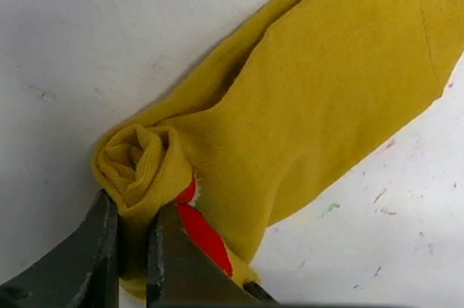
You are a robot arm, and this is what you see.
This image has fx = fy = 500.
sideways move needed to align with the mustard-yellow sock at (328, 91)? I'd say 6.7 cm right.
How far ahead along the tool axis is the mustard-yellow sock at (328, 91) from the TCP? 5.1 cm.
